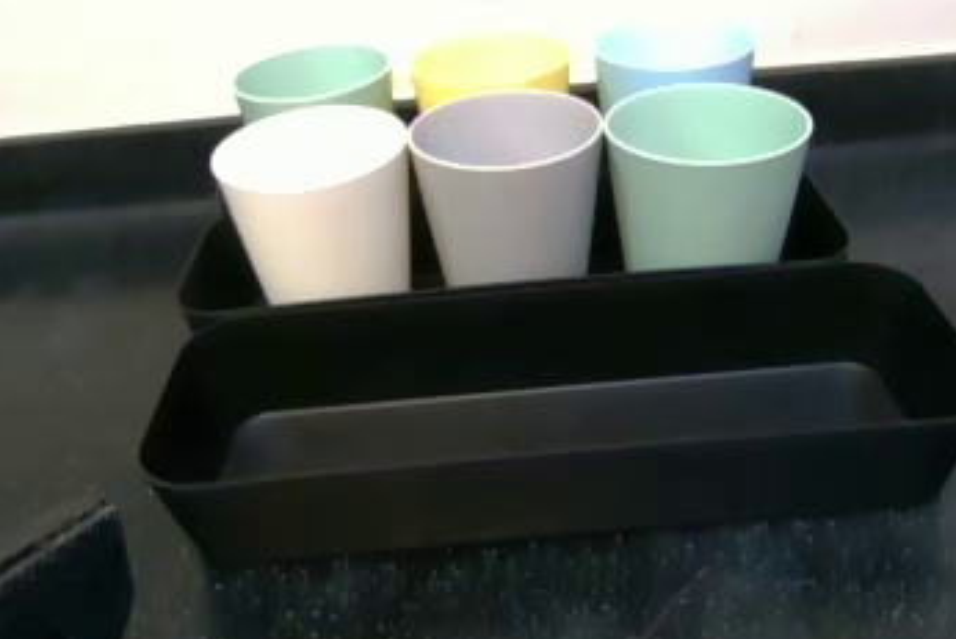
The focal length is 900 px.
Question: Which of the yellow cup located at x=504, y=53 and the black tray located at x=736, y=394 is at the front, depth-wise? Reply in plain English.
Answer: The black tray, it seems.

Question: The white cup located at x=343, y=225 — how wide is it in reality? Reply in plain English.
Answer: I'd say 68 mm.

